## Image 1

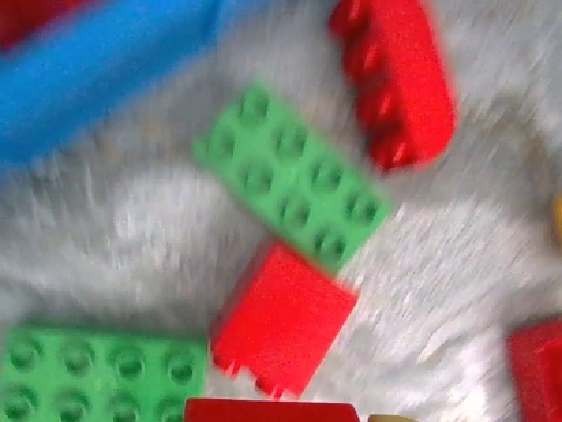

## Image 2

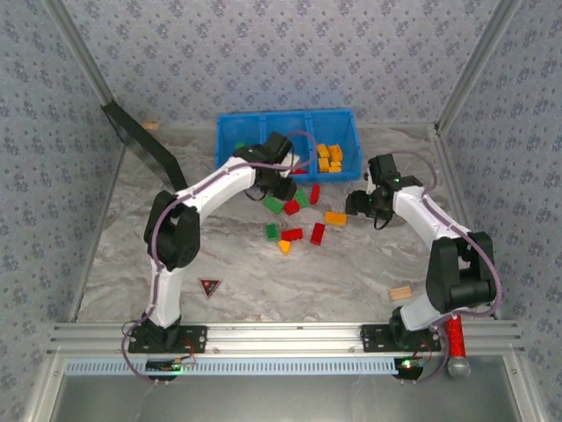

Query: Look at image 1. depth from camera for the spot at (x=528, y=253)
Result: 0.212 m.
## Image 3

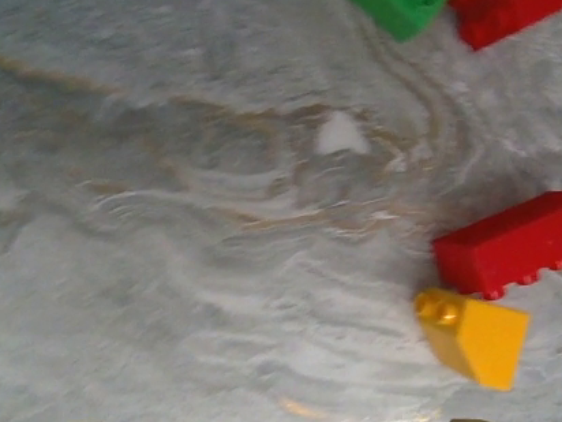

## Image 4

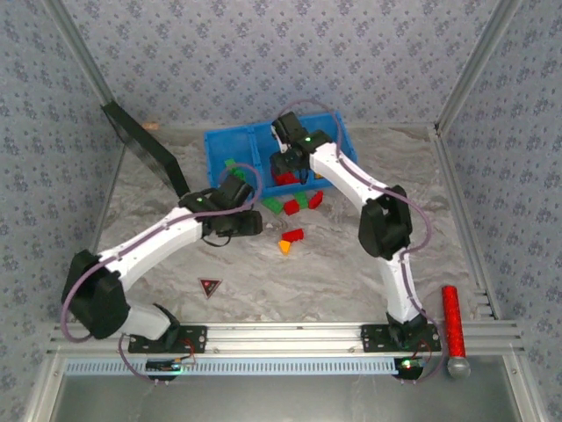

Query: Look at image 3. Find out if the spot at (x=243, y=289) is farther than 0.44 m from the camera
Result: No.
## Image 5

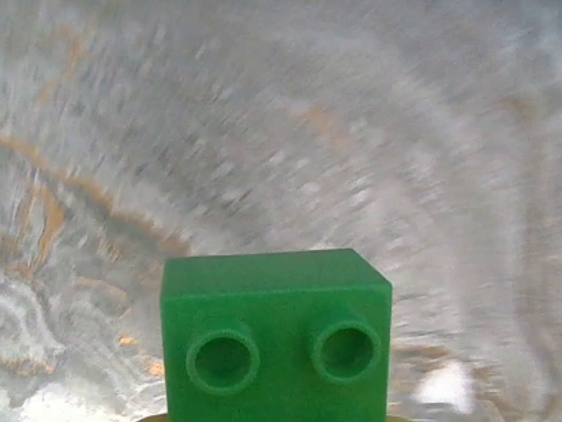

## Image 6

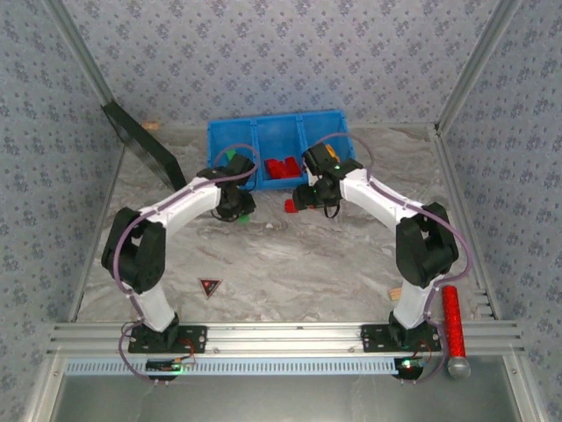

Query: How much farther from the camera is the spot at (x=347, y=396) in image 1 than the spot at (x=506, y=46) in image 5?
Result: 0.038 m.
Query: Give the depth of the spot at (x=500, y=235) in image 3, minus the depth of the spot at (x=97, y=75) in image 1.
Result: 0.064 m.
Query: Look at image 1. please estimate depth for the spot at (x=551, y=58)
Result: 0.215 m.
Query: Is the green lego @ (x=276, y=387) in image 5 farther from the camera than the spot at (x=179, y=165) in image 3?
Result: No.
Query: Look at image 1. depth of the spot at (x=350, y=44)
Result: 0.191 m.
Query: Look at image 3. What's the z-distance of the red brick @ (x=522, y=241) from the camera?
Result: 0.203 m.
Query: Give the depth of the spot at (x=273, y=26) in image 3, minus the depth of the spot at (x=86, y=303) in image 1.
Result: 0.029 m.
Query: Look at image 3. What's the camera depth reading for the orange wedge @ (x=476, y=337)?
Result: 0.200 m.
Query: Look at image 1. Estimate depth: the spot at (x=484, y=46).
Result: 0.210 m.
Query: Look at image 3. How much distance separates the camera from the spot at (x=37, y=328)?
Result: 0.191 m.
